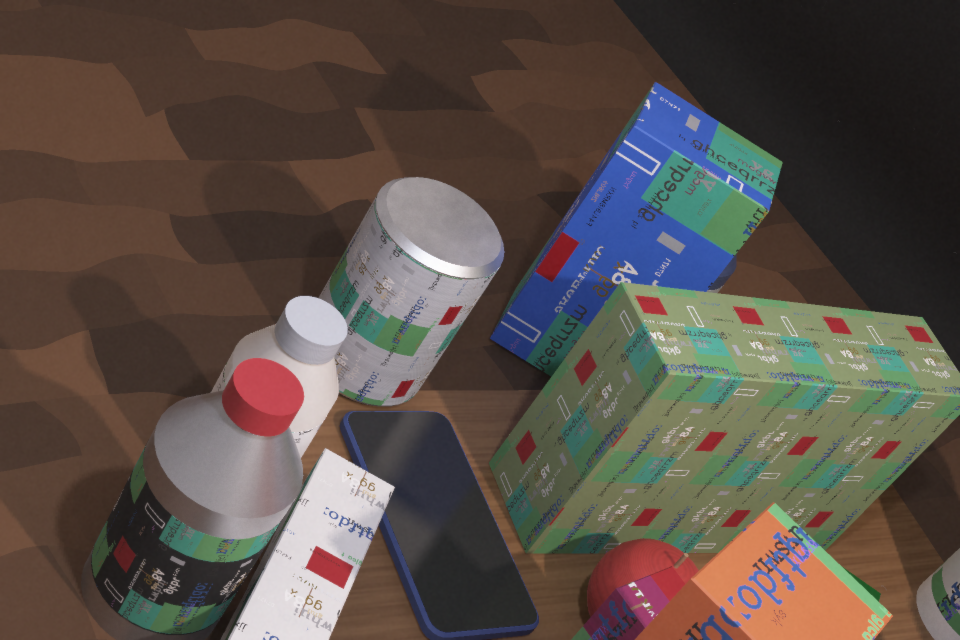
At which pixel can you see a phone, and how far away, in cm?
(440,527), 79.8 cm

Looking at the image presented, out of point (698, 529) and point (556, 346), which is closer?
point (698, 529)

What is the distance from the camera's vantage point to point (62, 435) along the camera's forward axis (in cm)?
74.0

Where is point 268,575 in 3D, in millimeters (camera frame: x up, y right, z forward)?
(-110, -91, 673)

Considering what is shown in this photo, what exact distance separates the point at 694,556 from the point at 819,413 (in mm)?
126

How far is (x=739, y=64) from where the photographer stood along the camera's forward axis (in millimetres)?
1380

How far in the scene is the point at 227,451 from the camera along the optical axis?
0.616m

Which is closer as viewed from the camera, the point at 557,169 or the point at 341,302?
the point at 341,302

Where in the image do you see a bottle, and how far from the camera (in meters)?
(198,508), 0.618 meters

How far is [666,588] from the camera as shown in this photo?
0.730 m

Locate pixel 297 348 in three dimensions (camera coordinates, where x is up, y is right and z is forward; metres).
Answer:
(-0.013, -0.081, 0.688)

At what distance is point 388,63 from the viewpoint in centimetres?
111.5

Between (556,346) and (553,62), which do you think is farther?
(553,62)

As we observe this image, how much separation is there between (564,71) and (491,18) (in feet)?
0.236

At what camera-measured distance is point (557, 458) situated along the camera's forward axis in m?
0.808

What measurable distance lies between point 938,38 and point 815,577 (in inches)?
29.47

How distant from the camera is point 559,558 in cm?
83.6

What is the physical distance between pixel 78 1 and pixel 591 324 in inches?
16.67

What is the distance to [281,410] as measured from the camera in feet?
2.004
